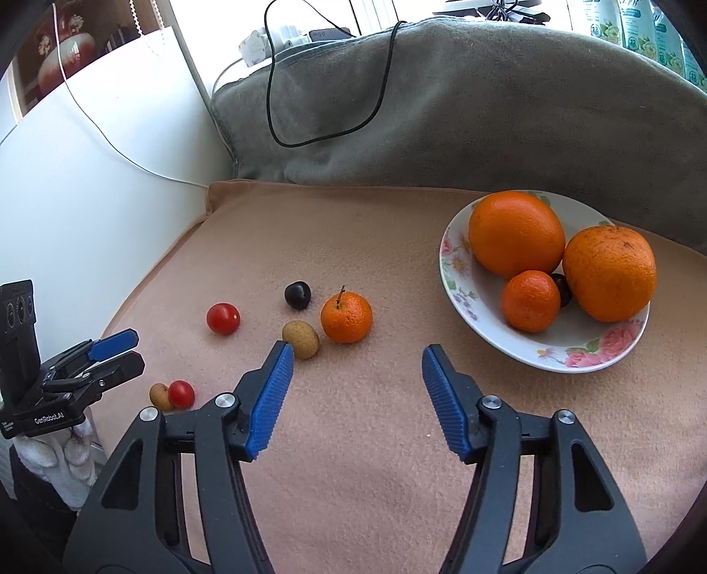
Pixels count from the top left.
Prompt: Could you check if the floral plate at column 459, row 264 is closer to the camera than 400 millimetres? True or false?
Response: true

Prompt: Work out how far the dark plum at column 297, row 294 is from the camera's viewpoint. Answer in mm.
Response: 227 millimetres

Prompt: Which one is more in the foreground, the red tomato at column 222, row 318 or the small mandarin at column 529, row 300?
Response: the small mandarin

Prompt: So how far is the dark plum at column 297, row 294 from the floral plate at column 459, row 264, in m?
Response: 0.133 metres

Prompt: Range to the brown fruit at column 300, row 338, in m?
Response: 0.186 metres

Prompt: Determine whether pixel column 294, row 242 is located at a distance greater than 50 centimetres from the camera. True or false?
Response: false

